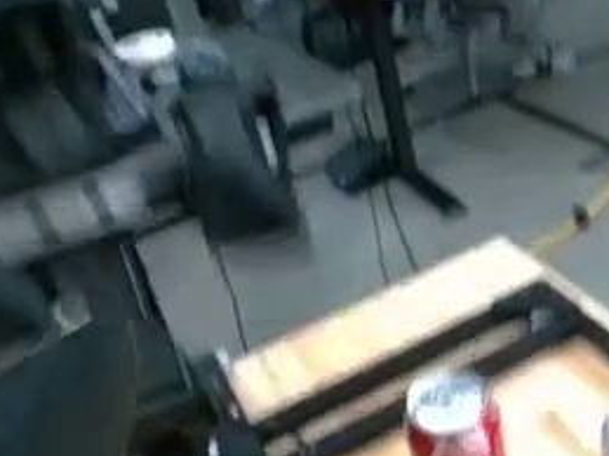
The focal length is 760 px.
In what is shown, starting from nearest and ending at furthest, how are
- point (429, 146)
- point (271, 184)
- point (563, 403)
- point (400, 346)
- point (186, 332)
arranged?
point (271, 184), point (563, 403), point (400, 346), point (186, 332), point (429, 146)

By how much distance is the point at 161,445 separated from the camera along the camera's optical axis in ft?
1.93

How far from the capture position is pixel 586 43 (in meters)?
3.50

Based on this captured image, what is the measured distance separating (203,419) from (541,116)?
2713mm

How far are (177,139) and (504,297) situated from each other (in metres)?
0.52

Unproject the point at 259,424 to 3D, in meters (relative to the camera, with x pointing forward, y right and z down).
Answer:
(0.692, -0.039, 0.176)

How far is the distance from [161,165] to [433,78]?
3.24 metres

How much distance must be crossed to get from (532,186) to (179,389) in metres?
2.21

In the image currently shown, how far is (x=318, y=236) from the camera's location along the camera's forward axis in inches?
103.93

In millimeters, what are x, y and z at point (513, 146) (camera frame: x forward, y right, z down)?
(2847, 793, -307)

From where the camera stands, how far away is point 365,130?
3.11m

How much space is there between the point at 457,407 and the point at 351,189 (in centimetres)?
236.3

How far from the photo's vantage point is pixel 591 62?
3330 mm

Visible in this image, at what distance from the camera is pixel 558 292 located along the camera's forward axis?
2.396ft

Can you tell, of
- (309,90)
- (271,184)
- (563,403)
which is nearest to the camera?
(271,184)

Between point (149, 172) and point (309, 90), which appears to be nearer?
point (149, 172)

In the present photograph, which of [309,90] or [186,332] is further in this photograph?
[186,332]

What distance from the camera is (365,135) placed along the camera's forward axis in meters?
3.06

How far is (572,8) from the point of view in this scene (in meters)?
3.77

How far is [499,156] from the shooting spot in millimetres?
2806

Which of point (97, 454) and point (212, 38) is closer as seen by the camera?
point (97, 454)

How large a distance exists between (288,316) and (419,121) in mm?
1318

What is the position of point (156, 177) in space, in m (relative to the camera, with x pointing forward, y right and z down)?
(0.287, -0.055, -0.019)
